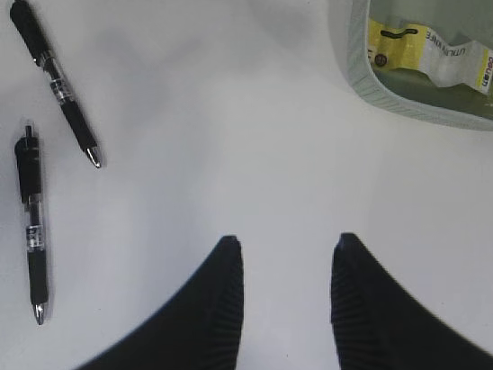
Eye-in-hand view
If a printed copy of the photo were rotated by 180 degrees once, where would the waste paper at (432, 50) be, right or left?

Left

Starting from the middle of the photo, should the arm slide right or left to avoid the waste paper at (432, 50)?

Left

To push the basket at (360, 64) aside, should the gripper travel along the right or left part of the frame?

Right

